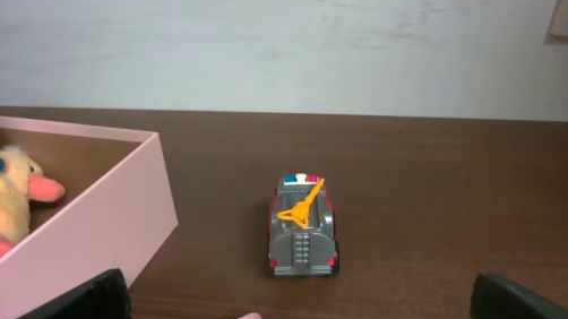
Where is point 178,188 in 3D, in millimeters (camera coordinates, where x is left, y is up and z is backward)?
(123, -34, -437)

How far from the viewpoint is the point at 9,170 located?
13.66 inches

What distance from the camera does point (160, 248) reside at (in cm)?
35.1

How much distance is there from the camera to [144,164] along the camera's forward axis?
12.12 inches

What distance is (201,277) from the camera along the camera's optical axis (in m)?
0.32

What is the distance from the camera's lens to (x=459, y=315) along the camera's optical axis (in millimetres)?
277

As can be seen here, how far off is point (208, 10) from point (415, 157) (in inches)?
14.67

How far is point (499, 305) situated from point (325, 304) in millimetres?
224

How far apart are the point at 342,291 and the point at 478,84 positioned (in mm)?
438

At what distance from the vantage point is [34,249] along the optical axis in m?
0.21

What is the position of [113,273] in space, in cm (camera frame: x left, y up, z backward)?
(4.1, -2.8, -9.1)

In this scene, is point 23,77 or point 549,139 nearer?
point 549,139

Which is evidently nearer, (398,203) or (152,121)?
(398,203)

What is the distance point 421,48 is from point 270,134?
10.44 inches

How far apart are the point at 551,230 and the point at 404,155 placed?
0.19 metres

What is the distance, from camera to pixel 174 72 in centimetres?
61.2

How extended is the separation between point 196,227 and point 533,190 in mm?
386

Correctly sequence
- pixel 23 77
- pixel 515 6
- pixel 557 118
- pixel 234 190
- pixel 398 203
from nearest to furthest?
pixel 398 203 → pixel 234 190 → pixel 515 6 → pixel 557 118 → pixel 23 77

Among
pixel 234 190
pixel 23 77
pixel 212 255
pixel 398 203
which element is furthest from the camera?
pixel 23 77

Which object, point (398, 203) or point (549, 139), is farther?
point (549, 139)

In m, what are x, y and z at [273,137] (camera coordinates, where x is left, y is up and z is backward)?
(0.015, 0.033, -0.549)

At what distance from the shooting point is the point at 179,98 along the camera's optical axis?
63.5 cm

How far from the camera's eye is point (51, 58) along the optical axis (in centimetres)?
62.1
